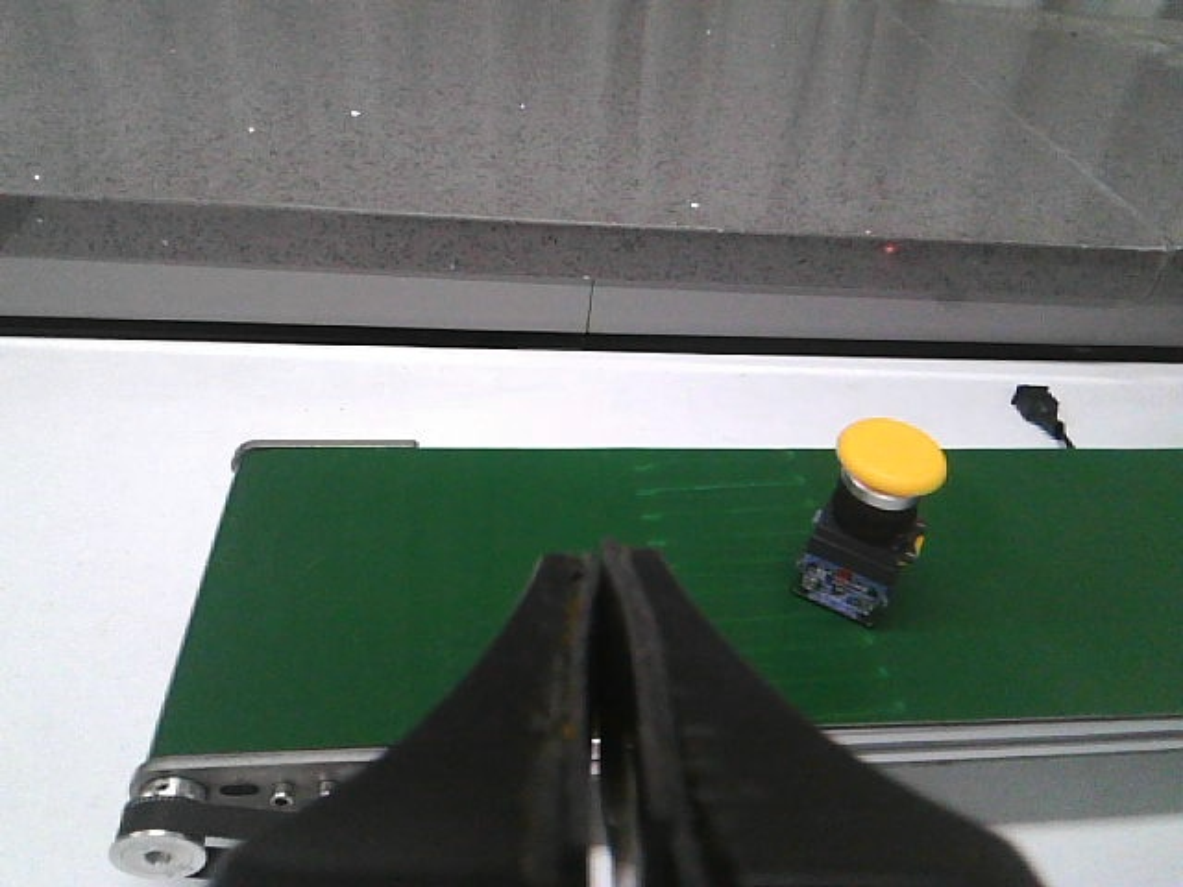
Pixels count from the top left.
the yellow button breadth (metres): 0.04
